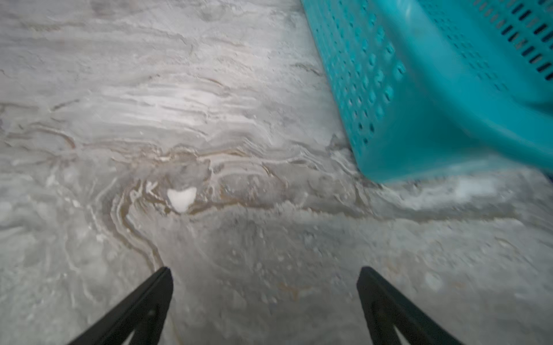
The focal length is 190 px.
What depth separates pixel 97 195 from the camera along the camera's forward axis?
0.14 meters

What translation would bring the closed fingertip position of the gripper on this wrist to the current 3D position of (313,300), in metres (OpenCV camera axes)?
(0.027, 0.025, 0.024)

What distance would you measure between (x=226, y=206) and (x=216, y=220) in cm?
1.2

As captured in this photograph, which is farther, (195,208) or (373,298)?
(195,208)

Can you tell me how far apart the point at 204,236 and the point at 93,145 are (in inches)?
4.73

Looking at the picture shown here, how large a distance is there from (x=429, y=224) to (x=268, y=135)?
13.7cm

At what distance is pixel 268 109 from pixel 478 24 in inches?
10.79

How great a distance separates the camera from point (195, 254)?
0.419ft

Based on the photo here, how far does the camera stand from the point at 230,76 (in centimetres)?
19.5

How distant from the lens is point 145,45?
21.0 centimetres

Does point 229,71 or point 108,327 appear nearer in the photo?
point 108,327

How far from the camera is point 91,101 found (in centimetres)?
17.7

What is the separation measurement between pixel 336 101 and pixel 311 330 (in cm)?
16.3

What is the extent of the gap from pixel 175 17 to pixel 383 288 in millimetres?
308

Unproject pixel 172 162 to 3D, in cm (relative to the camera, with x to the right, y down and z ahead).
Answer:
(-7.6, -0.5, 15.5)

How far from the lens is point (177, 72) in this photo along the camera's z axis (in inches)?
7.68

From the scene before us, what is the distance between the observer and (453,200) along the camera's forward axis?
0.15 meters

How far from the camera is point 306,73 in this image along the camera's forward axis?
0.20m

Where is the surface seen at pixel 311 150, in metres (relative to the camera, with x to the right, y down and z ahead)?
(0.037, -0.014, 0.163)

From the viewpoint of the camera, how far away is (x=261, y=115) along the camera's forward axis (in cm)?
17.6

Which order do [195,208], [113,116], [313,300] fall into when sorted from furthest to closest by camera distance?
[113,116]
[195,208]
[313,300]

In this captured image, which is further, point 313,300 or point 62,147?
point 62,147

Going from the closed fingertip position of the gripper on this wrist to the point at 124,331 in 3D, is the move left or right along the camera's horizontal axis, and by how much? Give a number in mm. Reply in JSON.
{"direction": "left", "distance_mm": 48}

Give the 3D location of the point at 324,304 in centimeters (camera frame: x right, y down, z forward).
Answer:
(3.5, 7.7, 11.8)

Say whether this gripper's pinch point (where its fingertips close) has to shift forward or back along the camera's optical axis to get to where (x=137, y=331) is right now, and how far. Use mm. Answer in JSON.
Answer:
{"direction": "back", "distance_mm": 17}

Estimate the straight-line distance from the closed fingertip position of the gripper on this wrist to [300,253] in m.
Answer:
0.04

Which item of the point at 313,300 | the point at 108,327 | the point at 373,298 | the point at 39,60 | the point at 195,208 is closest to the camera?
the point at 108,327
